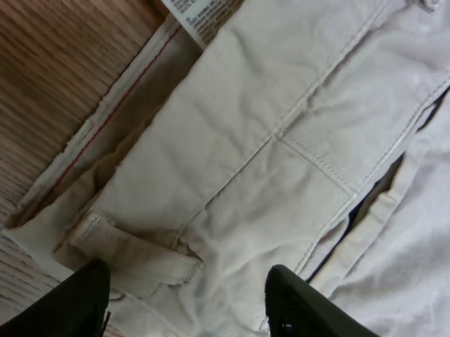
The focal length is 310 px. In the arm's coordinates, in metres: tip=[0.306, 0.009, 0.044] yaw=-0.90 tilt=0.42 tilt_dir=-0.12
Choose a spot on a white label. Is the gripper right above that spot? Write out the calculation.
White label: pixel (201, 14)
Spot straight below the gripper: (174, 255)
Error right in the image ≈ 0.011 m
Error up in the image ≈ 0.085 m
Image right, in the arm's axes = (cos(yaw), sin(yaw)) = (cos(-0.90), sin(-0.90)) = (0.622, -0.783)
Image up, in the arm's axes = (-sin(yaw), cos(yaw)) = (0.783, 0.622)
Move = error right · image right + error up · image up = 0.011 · (0.622, -0.783) + 0.085 · (0.783, 0.622) = (0.073, 0.044) m
Target = tip + move = (0.306, 0.009) + (0.073, 0.044) = (0.379, 0.053) m
Length of the move = √(0.073² + 0.044²) = 0.085 m
Lined up (within 0.02 m)? 0.085 ≥ 0.02, so no
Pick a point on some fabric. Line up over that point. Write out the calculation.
Fabric: pixel (288, 121)
Spot straight below the gripper: (174, 255)
Error right in the image ≈ 0.038 m
Error up in the image ≈ 0.048 m
Image right, in the arm's axes = (cos(yaw), sin(yaw)) = (cos(-0.90), sin(-0.90)) = (0.622, -0.783)
Image up, in the arm's axes = (-sin(yaw), cos(yaw)) = (0.783, 0.622)
Move = error right · image right + error up · image up = 0.038 · (0.622, -0.783) + 0.048 · (0.783, 0.622) = (0.061, 0.000) m
Target = tip + move = (0.306, 0.009) + (0.061, 0.000) = (0.367, 0.009) m
Length of the move = √(0.061² + 0.000²) = 0.061 m
Lined up already (within 0.02 m)? 0.061 ≥ 0.02, so no
